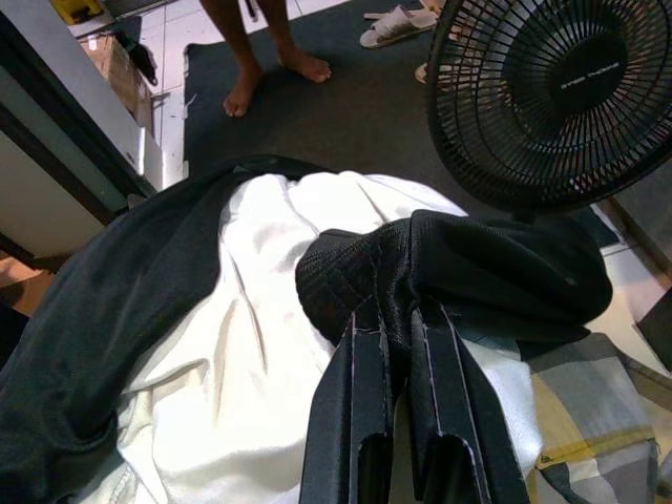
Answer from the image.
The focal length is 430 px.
Of pixel [19, 479] and pixel [545, 311], which has the smaller depth?
pixel [545, 311]
Estimate how far pixel [19, 479] lies from pixel [545, 311] in the physical scene. Answer in millimeters.
222
Distance of pixel [455, 270] from the lens in millimeters?
111
How much distance separates the camera from pixel [383, 275] in millimeters?
113
